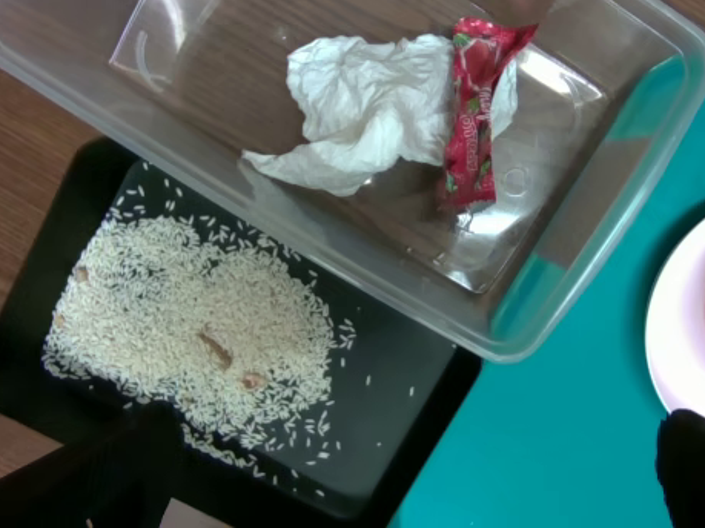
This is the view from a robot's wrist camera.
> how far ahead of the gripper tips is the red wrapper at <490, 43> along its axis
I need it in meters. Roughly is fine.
about 0.25 metres
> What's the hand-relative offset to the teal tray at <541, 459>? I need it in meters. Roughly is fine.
0.08 metres right, then 0.22 metres down, then 0.18 metres forward
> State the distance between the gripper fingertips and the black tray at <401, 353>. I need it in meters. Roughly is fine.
about 0.25 metres
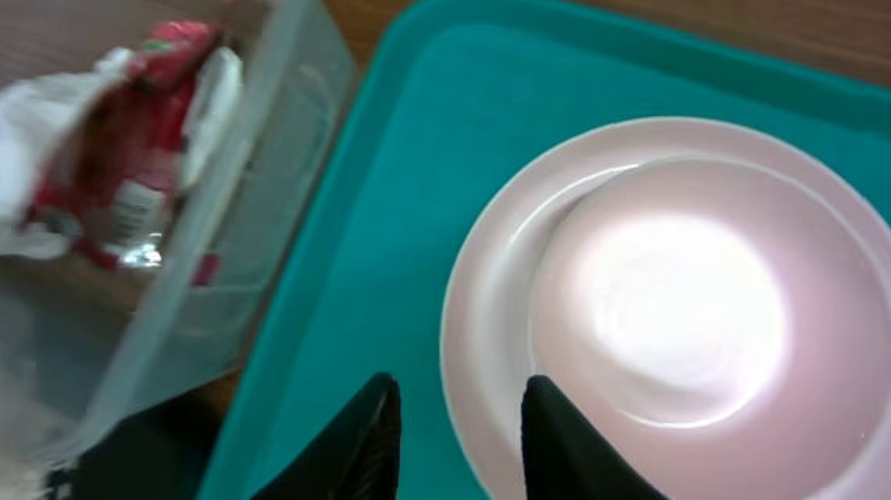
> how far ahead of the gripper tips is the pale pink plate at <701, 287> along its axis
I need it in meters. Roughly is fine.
about 0.11 metres
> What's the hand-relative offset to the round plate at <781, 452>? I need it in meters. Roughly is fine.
0.12 metres right, then 0.08 metres down, then 0.06 metres forward
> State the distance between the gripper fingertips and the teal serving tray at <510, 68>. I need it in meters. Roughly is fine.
about 0.19 metres
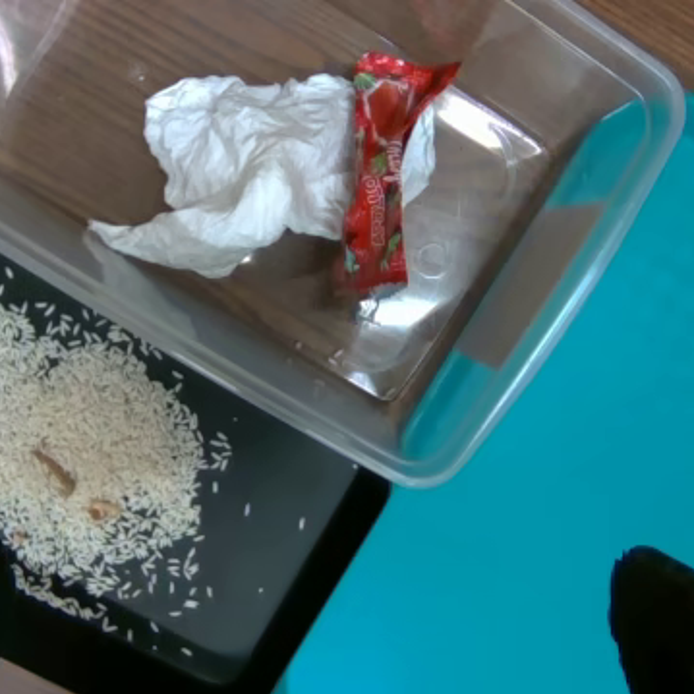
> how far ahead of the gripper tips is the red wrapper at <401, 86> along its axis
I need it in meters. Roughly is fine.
about 0.25 metres
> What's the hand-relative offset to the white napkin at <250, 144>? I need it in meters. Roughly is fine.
0.03 metres left, then 0.03 metres up, then 0.22 metres forward
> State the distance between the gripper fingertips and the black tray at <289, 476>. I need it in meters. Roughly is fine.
about 0.25 metres
